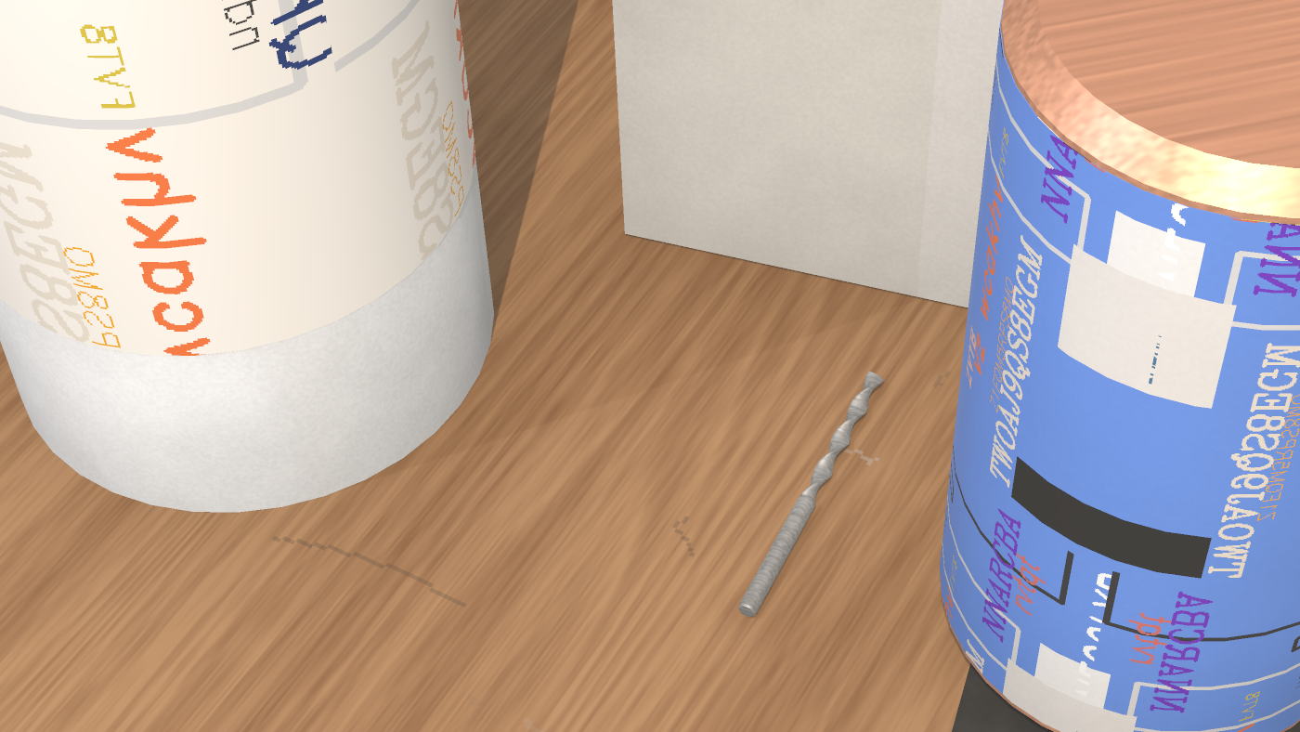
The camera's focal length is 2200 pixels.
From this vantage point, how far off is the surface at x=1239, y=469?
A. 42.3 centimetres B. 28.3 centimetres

B

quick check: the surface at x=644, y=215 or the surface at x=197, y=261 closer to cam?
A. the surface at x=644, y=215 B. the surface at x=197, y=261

B

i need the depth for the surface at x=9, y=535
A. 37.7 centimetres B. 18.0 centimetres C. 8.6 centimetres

A

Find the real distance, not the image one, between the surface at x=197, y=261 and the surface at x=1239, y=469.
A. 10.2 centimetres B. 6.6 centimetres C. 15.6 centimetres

C

